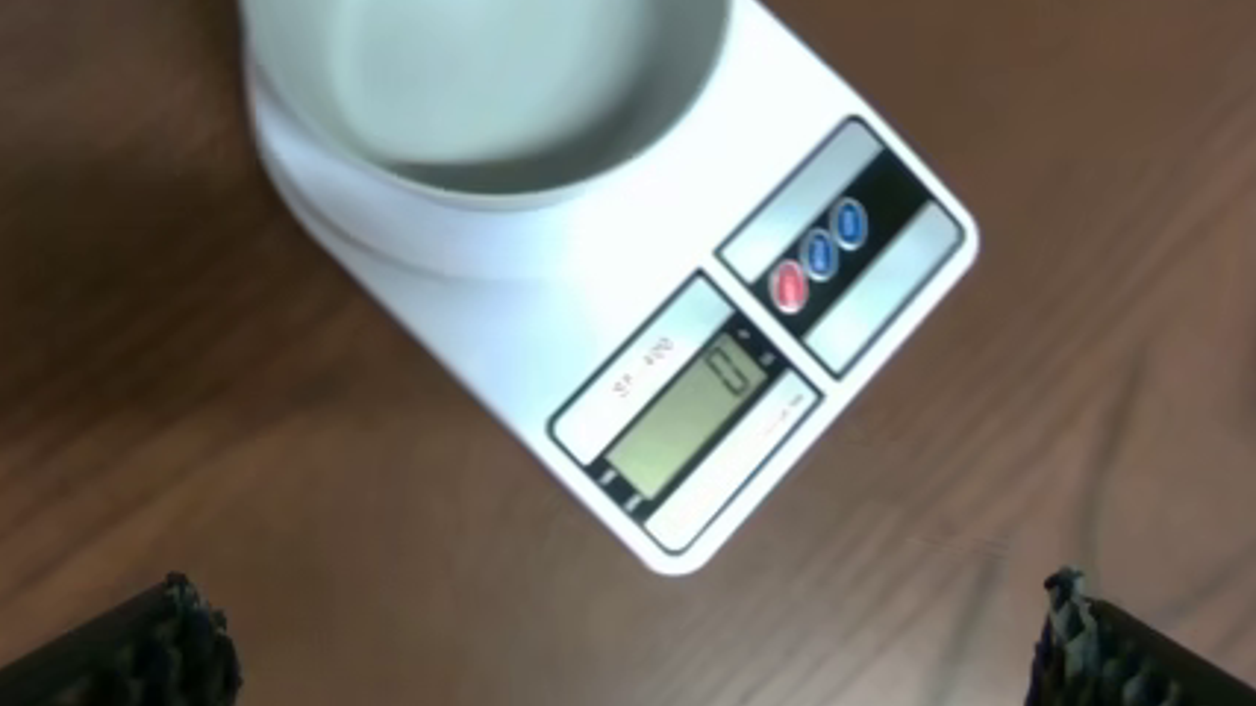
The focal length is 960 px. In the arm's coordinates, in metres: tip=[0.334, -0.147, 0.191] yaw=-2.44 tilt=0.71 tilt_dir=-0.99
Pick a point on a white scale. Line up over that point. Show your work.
White scale: pixel (663, 316)
Spot straight below the gripper: (565, 588)
Gap right in the image ≈ 0.026 m
Gap up in the image ≈ 0.079 m
Image right, in the arm's axes = (cos(yaw), sin(yaw)) = (cos(-2.44), sin(-2.44)) = (-0.764, -0.645)
Image up, in the arm's axes = (-sin(yaw), cos(yaw)) = (0.645, -0.764)
Move = gap right × image right + gap up × image up = 0.026 × (-0.764, -0.645) + 0.079 × (0.645, -0.764) = (0.031, -0.077) m
New position = tip + move = (0.334, -0.147) + (0.031, -0.077) = (0.365, -0.224) m
Distance to move = √(0.031² + (-0.077)²) = 0.083 m
Lined up before the move (within 0.02 m)? 0.083 ≥ 0.02, so no
